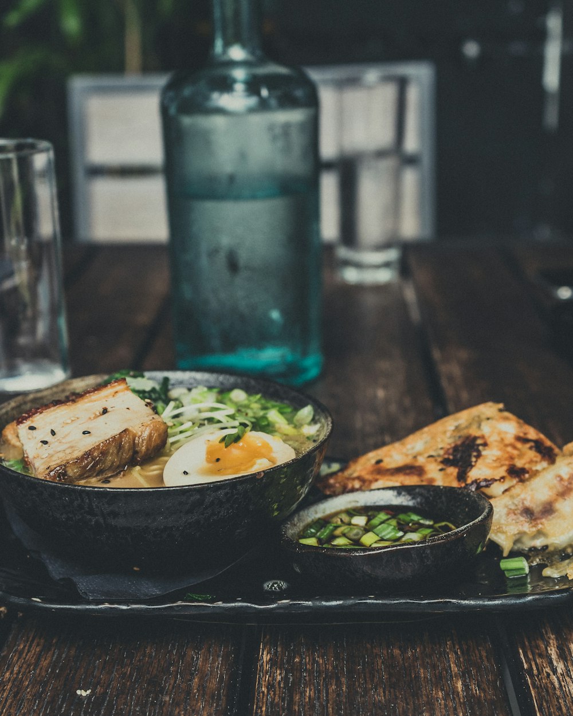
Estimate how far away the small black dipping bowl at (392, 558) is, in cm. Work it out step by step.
Endpoints: (280, 547), (491, 526)
Actual size ≈ 8.6 cm
Size in pixels = √((491 − 280)² + (547 − 526)²) = 212 px
Focal length ≈ 1490 px
Depth = focal length × actual size / size in pixels = 1490 × 8.6 / 212 = 60.4 cm
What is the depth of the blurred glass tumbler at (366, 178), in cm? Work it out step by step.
Endpoints: (373, 72), (369, 284)
Actual size ≈ 16.7 cm
Size in pixels = √((373 − 369)² + (284 − 72)²) = 212 px
Depth = focal length × actual size / size in pixels = 1490 × 16.7 / 212 = 117.4 cm
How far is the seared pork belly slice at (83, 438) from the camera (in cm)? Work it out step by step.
Endpoints: (28, 467), (161, 417)
Actual size ≈ 6.1 cm
Size in pixels = √((161 − 28)² + (467 − 417)²) = 142 px
Depth = focal length × actual size / size in pixels = 1490 × 6.1 / 142 = 64.0 cm
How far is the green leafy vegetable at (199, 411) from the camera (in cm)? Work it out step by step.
Endpoints: (105, 381), (314, 416)
Actual size ≈ 9.9 cm
Size in pixels = √((314 − 105)² + (416 − 381)²) = 212 px
Depth = focal length × actual size / size in pixels = 1490 × 9.9 / 212 = 69.6 cm
